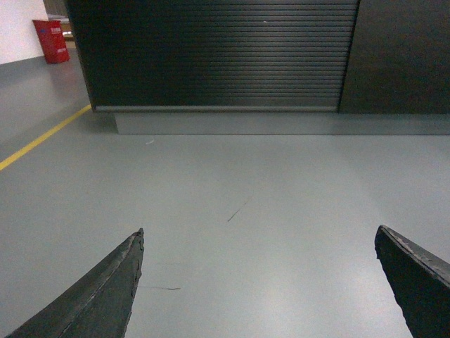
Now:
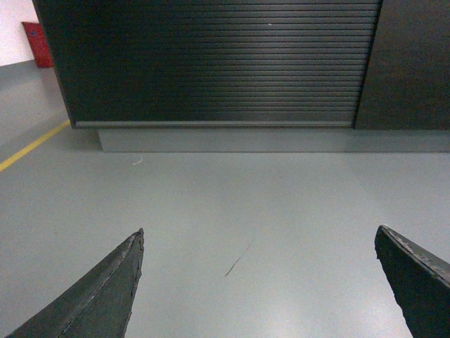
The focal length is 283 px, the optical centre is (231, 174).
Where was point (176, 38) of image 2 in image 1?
[186, 33]
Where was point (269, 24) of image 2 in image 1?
[264, 21]
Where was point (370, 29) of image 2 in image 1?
[350, 26]
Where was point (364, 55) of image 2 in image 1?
[346, 49]
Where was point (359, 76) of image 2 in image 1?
[342, 66]
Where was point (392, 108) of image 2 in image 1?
[371, 95]
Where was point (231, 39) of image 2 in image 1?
[232, 34]
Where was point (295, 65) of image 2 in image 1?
[287, 57]
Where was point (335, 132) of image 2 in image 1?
[322, 116]
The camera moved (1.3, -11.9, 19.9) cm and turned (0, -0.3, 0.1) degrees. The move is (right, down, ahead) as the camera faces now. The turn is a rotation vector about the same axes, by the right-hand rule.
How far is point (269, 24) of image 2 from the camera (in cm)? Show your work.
In image 1: (264, 21)
Lens distortion: small
With the camera's turn undone = (264, 21) rotated by (0, 0.3, -0.1) degrees = (265, 21)
Parallax in x = 265 - 269 = -4 px, too small to triangulate
Estimated depth ≈ 112.5 cm
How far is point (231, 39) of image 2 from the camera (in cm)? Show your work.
In image 1: (232, 34)
Lens distortion: small
With the camera's turn undone = (232, 34) rotated by (0, 0.3, -0.1) degrees = (233, 34)
Parallax in y = 34 - 39 = -5 px, too small to triangulate
Estimated depth ≈ 115.6 cm
